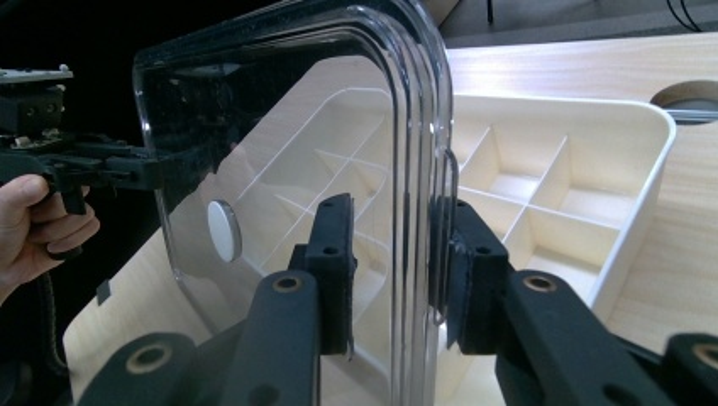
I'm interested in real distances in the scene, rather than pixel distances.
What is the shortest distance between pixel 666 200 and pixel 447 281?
0.24 metres

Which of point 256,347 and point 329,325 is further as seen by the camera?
point 329,325

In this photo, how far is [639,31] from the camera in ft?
3.86

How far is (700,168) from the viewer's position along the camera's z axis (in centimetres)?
24.2

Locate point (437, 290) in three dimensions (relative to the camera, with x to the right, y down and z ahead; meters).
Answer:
(0.019, 0.021, 0.088)

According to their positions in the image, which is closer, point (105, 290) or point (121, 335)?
point (121, 335)

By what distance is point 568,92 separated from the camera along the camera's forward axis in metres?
0.34

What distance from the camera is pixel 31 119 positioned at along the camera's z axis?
292 mm

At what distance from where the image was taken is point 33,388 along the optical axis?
0.43 meters

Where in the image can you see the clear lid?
(288, 153)

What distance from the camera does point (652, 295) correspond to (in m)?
0.21

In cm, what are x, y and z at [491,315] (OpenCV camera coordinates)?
(2.8, 2.4, 7.8)

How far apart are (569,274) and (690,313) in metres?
0.06

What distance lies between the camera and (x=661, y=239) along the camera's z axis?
0.23m

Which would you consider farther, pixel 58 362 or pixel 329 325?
pixel 58 362

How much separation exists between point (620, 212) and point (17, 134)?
1.474 ft

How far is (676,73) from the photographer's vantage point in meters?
0.29

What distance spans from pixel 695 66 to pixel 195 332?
1.654ft
